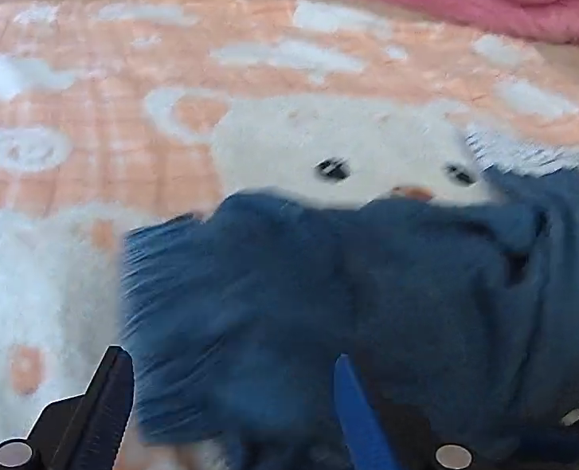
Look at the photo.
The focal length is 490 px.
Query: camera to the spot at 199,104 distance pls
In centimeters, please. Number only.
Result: 41.9
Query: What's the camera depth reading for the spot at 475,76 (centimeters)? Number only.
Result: 60.1
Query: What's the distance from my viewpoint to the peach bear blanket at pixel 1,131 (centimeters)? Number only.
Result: 34.5
